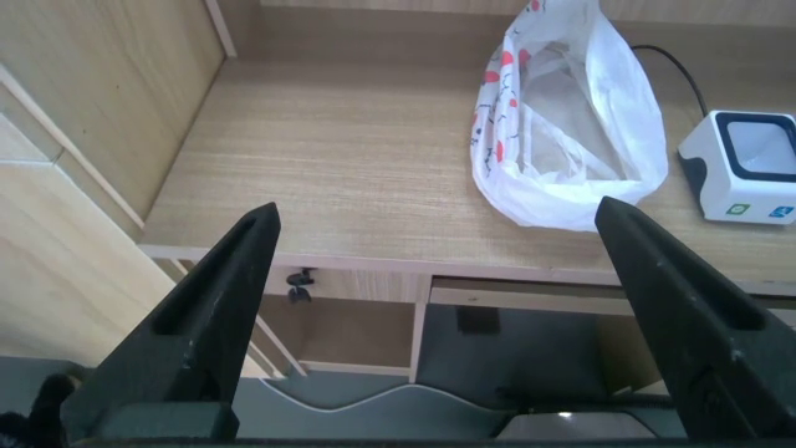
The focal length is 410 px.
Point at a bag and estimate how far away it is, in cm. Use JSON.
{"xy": [567, 138], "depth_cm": 50.6}
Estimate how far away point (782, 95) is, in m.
0.58
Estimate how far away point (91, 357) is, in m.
0.92
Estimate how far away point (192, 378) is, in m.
0.08
